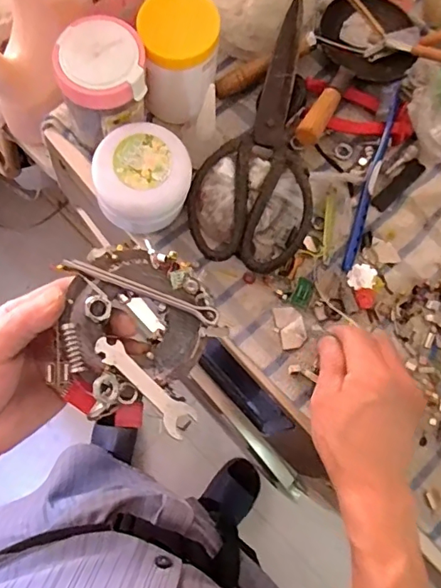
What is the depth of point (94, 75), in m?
0.399
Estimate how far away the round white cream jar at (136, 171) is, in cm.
43.7
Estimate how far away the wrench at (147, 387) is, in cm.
31.9
